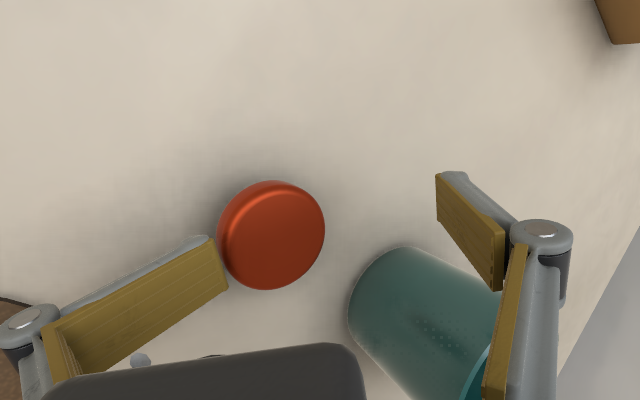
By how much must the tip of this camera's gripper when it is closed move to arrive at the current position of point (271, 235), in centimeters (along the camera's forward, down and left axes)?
(-0.7, 0.5, 1.6)

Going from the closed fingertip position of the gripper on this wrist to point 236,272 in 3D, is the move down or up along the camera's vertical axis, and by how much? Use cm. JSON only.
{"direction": "down", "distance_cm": 2.1}

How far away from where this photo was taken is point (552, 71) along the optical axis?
0.979ft

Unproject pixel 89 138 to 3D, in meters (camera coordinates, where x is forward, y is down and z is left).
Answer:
(0.150, -0.025, 0.094)

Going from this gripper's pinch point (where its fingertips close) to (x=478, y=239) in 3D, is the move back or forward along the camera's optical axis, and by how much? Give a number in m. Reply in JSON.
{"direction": "back", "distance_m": 0.042}

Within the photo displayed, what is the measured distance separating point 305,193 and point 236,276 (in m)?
0.048

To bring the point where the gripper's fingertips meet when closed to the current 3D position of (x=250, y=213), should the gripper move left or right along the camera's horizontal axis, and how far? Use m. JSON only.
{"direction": "left", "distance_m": 0.024}

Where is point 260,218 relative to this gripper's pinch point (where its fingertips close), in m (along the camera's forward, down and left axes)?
(-0.012, -0.003, 0.020)

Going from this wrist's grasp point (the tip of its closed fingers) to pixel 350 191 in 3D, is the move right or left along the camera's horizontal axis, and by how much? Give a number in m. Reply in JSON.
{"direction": "right", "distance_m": 0.025}

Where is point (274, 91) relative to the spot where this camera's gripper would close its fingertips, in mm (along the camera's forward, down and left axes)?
(12, -65, 17)

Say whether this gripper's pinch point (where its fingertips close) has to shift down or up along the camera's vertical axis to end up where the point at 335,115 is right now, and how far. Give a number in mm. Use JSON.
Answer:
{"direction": "up", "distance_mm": 58}

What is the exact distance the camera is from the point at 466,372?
171 millimetres

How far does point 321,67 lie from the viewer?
0.194 m

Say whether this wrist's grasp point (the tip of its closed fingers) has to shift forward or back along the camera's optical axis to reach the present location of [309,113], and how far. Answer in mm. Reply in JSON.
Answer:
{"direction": "forward", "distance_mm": 26}

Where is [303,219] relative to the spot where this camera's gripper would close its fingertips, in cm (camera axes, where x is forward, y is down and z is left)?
(0.0, -0.2, 0.2)

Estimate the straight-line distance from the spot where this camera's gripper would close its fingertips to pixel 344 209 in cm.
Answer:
6.0

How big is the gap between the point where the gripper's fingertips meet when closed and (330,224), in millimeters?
55

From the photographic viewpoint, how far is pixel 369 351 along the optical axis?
9.21 inches

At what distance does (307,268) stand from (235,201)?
49 millimetres

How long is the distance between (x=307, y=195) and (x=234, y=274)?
0.048 metres
